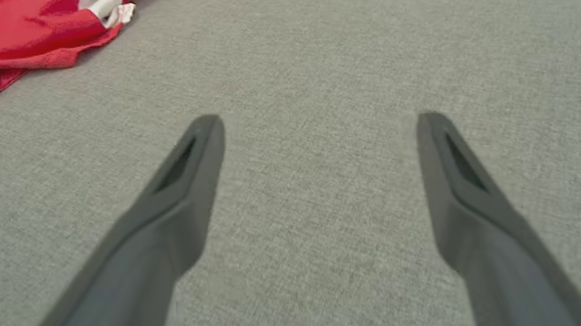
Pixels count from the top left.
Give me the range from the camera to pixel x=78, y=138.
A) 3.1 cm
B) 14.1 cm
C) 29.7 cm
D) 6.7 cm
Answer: C)
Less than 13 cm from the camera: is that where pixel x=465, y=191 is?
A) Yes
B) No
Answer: A)
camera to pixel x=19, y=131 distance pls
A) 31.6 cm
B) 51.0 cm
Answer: A)
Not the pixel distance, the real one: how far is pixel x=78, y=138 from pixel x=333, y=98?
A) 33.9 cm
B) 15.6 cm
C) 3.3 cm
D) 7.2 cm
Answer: B)
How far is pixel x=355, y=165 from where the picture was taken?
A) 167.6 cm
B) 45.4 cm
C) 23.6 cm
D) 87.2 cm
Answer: C)
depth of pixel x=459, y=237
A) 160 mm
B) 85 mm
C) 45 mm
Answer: B)
